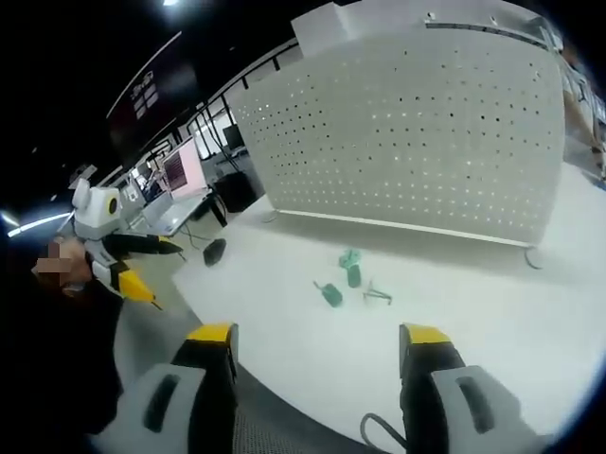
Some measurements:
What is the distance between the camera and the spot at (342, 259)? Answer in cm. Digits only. 37.8
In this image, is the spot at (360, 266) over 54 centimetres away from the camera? No
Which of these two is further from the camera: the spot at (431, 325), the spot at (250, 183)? spot at (250, 183)
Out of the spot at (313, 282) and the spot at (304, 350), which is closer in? spot at (304, 350)
